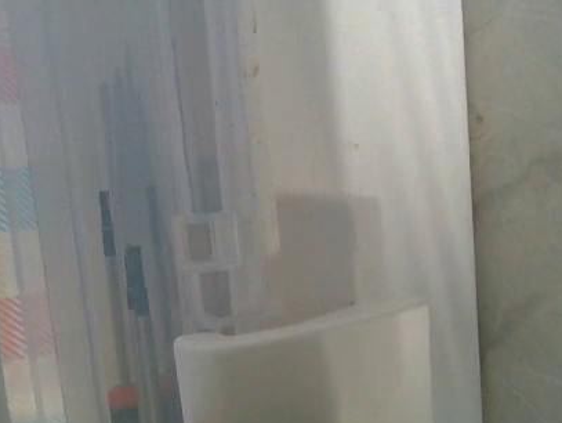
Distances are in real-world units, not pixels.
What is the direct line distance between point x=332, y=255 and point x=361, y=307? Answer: around 1.4 cm
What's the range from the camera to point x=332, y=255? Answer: around 12.0 cm
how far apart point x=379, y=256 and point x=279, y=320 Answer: around 2.8 cm
